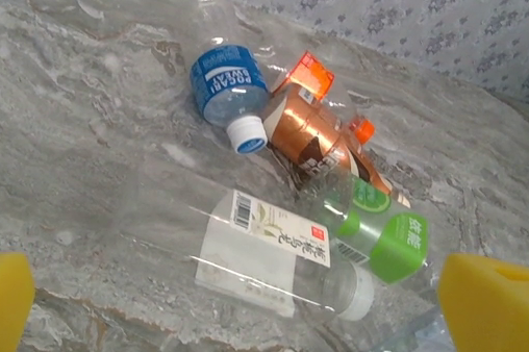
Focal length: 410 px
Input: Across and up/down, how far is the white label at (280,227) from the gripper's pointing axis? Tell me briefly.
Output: Move the gripper 0.03 m right and 0.12 m down.
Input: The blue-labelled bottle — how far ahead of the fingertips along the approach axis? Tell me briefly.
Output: Around 0.25 m to go.
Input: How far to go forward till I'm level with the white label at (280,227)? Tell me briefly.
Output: 0.16 m ahead.
